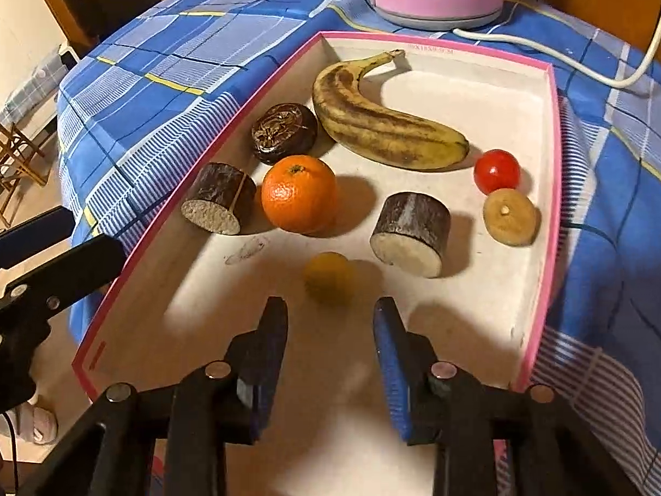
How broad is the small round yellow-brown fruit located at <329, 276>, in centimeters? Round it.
2 centimeters.
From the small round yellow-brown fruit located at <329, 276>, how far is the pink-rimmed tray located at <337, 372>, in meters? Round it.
0.04 meters.
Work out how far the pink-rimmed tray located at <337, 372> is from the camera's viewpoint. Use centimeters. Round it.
13 centimeters.
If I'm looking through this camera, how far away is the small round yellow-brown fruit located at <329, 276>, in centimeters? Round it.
14 centimeters.
